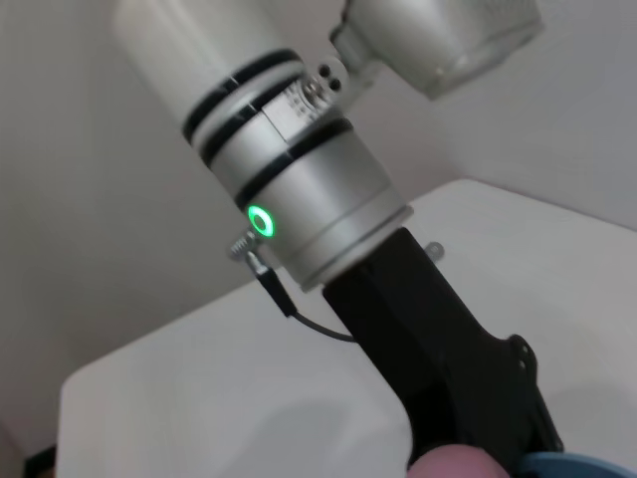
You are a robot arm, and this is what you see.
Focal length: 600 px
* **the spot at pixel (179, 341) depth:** 0.67 m
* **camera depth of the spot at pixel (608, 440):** 0.37 m
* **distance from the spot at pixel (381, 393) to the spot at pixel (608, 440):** 0.17 m
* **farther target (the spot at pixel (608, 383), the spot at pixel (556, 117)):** The spot at pixel (556, 117)
